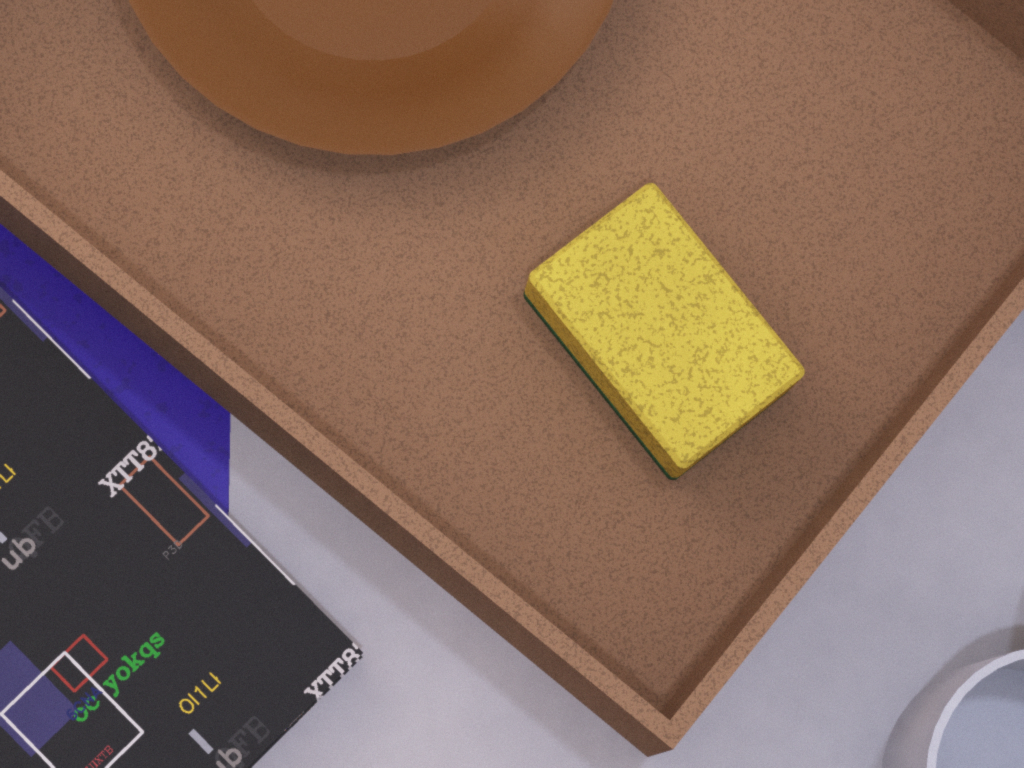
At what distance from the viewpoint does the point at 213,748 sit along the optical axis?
91.7 cm

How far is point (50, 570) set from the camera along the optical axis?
92.4 cm

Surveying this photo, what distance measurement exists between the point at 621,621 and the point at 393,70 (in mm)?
219

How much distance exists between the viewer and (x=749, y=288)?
977mm

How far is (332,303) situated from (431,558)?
0.117 meters

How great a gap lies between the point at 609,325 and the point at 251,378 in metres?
0.133

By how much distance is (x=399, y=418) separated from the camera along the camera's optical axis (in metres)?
0.961

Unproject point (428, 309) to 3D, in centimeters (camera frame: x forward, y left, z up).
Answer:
(96.8, 3.1, 2.7)

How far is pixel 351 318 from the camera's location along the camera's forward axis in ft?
3.169

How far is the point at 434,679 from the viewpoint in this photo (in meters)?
0.948

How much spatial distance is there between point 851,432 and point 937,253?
7.6 cm

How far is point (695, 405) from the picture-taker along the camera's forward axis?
0.934 meters

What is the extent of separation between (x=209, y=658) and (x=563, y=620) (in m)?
0.128

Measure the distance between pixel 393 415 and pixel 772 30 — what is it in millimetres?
204

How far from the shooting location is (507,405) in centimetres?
96.4

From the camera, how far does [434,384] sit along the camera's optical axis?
964 mm

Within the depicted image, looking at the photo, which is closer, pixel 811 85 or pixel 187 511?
pixel 187 511

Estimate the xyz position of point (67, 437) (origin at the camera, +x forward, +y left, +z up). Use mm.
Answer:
(933, 157, -19)

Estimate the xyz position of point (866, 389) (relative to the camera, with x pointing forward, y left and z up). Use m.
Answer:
(0.973, -0.130, -0.002)
